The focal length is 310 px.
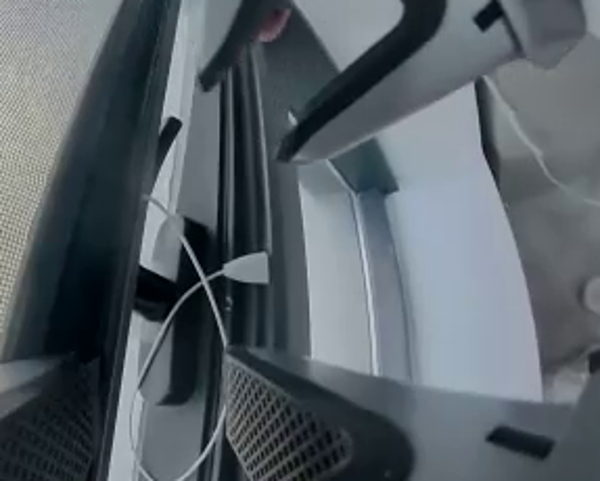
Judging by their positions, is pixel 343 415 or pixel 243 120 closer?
pixel 343 415

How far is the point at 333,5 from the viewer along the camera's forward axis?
1.489 feet

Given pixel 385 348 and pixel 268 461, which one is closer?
pixel 268 461

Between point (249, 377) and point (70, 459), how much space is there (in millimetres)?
67

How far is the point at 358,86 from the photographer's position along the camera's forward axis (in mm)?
110

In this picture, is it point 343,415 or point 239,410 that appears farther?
point 239,410

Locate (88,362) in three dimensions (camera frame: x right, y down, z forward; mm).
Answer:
(-71, 47, 93)

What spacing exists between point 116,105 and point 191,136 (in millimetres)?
139

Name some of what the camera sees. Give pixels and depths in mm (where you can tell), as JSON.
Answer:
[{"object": "thin white cord", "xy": [249, 270]}, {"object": "bar", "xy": [118, 155], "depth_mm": 119}]

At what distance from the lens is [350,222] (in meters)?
0.870

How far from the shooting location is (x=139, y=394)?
0.164 meters

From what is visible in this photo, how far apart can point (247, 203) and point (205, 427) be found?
5.68 inches

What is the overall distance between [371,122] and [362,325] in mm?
707

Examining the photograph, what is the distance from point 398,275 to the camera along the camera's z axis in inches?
32.70

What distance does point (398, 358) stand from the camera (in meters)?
0.754

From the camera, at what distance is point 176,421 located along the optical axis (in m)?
0.164

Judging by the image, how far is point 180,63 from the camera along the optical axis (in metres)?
0.298

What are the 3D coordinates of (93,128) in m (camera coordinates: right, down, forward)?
(-0.085, -0.049, 0.109)
